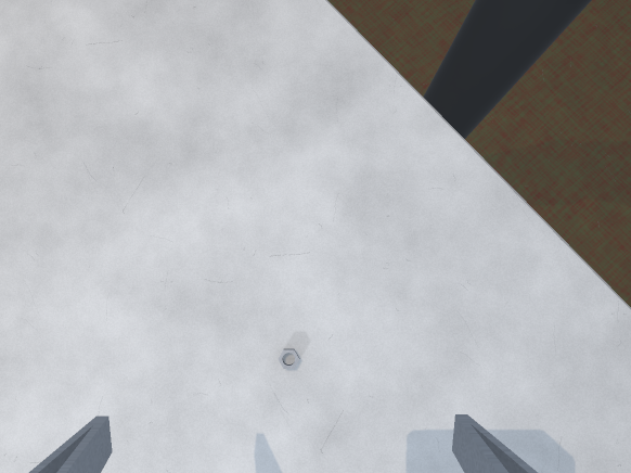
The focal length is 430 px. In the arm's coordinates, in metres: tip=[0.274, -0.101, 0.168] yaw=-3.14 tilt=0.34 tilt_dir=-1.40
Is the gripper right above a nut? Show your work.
Nut: pixel (288, 366)
Going straight down, the gripper lands at: (294, 373)
Gap right in the image ≈ -0.003 m
Gap up in the image ≈ 0.004 m
Image right, in the arm's axes = (cos(yaw), sin(yaw)) = (cos(-3.14), sin(-3.14)) = (-1.000, -0.002)
Image up, in the arm's axes = (-sin(yaw), cos(yaw)) = (0.002, -1.000)
Move = gap right × image right + gap up × image up = -0.003 × (-1.000, -0.002) + 0.004 × (0.002, -1.000) = (0.003, -0.004) m
Goal = tip + move = (0.274, -0.101) + (0.003, -0.004) = (0.277, -0.105) m
Length of the move = √(0.003² + (-0.004)²) = 0.005 m
Lined up (within 0.02 m)? 0.005 < 0.02, so yes
